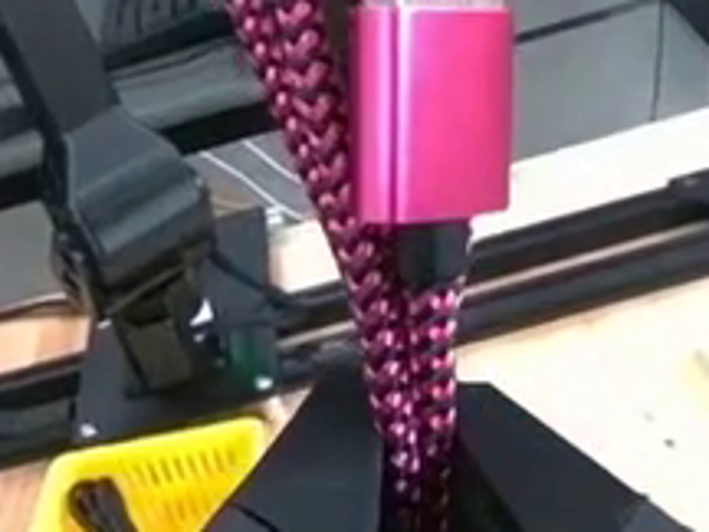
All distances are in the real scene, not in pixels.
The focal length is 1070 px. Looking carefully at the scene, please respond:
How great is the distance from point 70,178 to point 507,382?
26.2cm

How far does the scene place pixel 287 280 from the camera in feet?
2.40

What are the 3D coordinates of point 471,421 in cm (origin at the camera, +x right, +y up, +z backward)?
(1.0, -1.3, -9.2)

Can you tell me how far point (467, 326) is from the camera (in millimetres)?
635

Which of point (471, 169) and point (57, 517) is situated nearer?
point (471, 169)

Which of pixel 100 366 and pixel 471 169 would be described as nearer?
pixel 471 169

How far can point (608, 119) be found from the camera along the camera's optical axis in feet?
8.15

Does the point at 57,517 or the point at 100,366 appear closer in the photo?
the point at 57,517

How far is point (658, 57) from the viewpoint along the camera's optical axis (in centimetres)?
269.0

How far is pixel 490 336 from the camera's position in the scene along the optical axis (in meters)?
0.64

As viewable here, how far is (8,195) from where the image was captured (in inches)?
36.28

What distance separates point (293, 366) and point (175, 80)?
0.38 m

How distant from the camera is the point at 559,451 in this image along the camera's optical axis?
85mm

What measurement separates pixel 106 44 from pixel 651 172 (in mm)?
501

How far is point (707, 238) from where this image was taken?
2.088ft

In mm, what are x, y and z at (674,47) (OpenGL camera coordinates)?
(805, 552, -2698)

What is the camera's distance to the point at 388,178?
0.278 ft

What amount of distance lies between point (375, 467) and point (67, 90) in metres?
0.49

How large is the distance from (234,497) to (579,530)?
24mm

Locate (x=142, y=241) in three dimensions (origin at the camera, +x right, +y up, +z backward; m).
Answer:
(-0.111, 0.013, -0.557)

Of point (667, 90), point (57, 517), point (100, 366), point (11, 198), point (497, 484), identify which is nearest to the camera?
point (497, 484)

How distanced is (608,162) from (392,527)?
0.69 meters

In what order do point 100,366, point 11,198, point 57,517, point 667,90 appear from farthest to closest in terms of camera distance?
point 667,90, point 11,198, point 100,366, point 57,517
